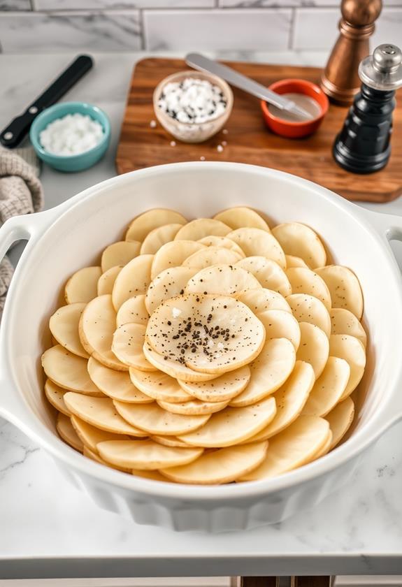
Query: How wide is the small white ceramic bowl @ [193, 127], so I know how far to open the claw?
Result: around 3 in
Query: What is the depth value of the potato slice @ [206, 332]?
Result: around 33 in
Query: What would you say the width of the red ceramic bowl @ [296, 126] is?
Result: around 3 in
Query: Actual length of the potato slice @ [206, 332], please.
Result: around 4 in
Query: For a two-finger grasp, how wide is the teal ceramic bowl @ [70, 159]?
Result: around 3 in
